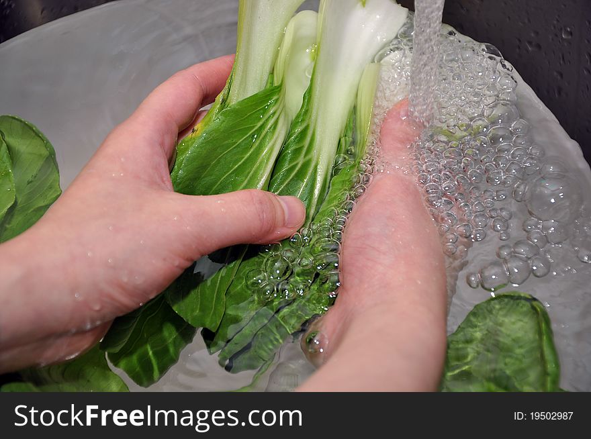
Operator: What's the water bubble at [555, 198]'s width (millimeters)? No need to be exact. Spell it out.
Robot: Thirty millimetres.
Operator: What distance is there between the water bubble at [555, 198] and the green leaf at [264, 316] (millimeters)? No need to be exact. Spell it out.
Robot: One hundred seventy-two millimetres.
Operator: Which one is closer up, the water bubble at [555, 198] or the leafy green vegetable at [503, 348]?
Robot: The leafy green vegetable.
